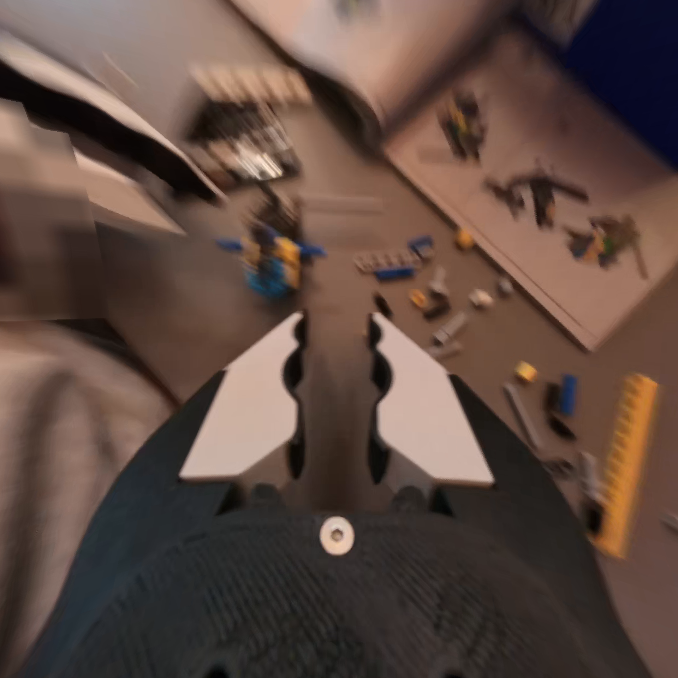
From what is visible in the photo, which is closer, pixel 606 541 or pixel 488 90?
pixel 606 541

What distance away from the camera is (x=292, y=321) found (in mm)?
120

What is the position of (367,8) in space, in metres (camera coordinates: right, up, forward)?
(0.018, 0.206, 0.177)

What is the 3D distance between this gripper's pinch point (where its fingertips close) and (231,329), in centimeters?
7.4

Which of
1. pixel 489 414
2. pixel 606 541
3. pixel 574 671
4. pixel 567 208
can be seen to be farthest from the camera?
pixel 567 208

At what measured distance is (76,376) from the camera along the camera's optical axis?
160 millimetres

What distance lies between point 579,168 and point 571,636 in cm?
24.4

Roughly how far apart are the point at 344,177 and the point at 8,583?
255 mm

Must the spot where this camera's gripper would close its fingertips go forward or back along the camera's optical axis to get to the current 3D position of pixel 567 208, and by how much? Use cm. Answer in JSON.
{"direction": "forward", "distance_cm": 3.0}

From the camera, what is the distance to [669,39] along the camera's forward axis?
14.7 centimetres

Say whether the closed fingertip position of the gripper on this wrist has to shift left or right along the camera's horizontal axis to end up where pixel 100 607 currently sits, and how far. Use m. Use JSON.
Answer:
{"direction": "left", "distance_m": 0.037}

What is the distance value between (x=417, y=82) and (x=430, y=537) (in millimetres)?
224

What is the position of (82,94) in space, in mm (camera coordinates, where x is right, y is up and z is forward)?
(-115, 110, 128)

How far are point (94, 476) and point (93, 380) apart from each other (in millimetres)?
55

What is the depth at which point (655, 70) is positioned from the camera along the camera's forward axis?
0.518 feet

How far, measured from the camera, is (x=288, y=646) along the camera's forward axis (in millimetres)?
39

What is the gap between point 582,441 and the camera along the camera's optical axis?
171 millimetres

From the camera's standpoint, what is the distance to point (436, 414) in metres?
0.078

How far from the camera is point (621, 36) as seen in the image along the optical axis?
159 millimetres

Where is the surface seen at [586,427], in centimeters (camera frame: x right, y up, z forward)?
(14.9, -5.4, 17.1)

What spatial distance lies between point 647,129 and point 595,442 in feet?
0.649

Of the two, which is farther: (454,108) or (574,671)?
(454,108)

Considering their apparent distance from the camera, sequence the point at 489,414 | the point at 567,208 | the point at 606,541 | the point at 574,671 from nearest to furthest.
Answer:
the point at 574,671 < the point at 489,414 < the point at 606,541 < the point at 567,208

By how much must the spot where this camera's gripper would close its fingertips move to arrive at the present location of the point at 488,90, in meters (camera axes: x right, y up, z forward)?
(0.100, 0.151, 0.037)

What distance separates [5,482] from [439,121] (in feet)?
0.958

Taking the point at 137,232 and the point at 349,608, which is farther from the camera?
the point at 137,232

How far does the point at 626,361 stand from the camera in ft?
0.575
